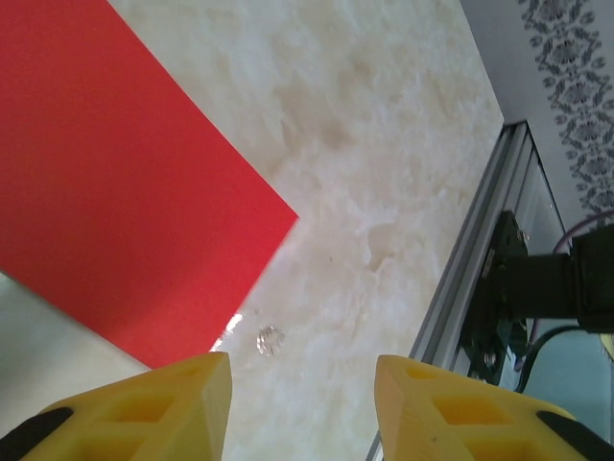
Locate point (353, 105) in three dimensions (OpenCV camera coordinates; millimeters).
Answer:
(37, -89, 262)

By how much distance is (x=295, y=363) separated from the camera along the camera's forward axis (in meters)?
0.194

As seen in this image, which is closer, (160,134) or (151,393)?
(151,393)

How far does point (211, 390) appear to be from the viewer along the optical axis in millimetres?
75

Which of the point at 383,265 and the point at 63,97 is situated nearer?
the point at 63,97

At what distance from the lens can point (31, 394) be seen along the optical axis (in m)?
0.118

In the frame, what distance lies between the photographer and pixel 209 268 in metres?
0.168

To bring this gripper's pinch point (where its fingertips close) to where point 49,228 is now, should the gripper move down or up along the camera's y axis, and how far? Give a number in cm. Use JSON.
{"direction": "up", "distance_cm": 3.6}

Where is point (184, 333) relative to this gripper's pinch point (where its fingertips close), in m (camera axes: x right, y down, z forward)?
(-0.049, 0.007, 0.062)

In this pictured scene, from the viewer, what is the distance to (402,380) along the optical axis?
7.5cm

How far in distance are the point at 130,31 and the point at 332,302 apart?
0.166 m

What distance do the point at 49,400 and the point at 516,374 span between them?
16.35 inches

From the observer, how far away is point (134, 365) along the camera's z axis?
14.1 cm

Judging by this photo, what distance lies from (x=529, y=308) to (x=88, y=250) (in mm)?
353

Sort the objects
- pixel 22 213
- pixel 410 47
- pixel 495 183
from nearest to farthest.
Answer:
pixel 22 213, pixel 410 47, pixel 495 183

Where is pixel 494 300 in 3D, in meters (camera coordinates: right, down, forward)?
(0.184, 0.063, 0.357)

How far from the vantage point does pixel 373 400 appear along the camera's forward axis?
233mm

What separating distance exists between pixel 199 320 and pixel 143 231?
44 mm

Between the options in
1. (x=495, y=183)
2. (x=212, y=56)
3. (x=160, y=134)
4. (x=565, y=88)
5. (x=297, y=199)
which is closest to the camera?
(x=160, y=134)

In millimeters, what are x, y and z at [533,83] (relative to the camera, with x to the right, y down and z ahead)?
(334, -216, 535)

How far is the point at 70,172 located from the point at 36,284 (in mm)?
41

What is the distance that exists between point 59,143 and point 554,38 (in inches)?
23.55

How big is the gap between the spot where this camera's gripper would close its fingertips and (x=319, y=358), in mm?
118

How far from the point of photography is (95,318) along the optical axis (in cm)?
13.4

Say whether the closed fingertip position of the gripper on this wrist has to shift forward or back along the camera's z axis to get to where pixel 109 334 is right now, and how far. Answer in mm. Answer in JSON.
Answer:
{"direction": "forward", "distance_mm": 42}

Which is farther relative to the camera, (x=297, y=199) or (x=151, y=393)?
(x=297, y=199)

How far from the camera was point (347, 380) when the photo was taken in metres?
0.220
